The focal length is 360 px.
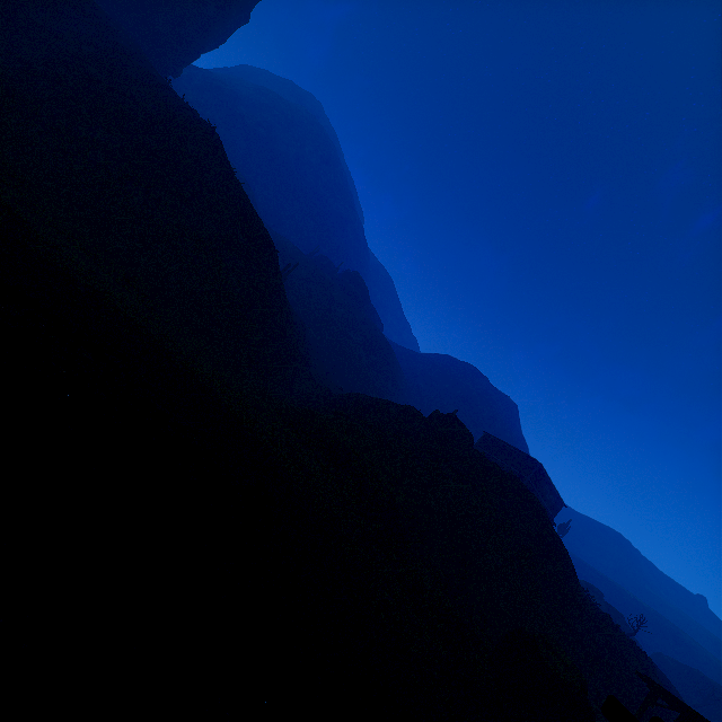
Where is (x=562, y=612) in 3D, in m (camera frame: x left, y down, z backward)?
(-11.58, 14.44, -20.77)

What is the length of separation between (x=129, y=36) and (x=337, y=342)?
4171 cm

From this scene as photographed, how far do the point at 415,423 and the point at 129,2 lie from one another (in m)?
55.6

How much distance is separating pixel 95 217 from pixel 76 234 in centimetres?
428

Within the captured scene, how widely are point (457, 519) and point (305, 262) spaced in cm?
5359

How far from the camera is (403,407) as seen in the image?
1252 inches

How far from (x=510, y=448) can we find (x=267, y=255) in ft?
113

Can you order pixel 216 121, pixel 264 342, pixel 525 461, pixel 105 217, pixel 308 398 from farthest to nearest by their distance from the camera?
1. pixel 216 121
2. pixel 525 461
3. pixel 308 398
4. pixel 264 342
5. pixel 105 217

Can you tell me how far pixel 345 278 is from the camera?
2854 inches

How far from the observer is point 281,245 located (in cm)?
6500

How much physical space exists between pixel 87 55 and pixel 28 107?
12347mm

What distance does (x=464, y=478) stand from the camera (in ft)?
78.9

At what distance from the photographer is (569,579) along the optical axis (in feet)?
72.6

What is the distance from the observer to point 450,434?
97.4 feet

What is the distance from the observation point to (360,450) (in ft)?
64.3

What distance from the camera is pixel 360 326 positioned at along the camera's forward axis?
63.4 m

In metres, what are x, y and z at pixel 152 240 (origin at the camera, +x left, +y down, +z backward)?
(12.61, -7.28, -21.88)

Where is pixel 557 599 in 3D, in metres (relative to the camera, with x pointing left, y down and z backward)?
(-11.44, 13.87, -20.98)

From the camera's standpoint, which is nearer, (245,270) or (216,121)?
(245,270)

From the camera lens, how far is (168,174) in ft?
79.3

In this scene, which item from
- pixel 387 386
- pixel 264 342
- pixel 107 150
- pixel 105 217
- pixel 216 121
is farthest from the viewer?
pixel 216 121

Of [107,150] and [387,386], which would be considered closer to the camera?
[107,150]

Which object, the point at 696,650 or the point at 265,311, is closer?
the point at 265,311
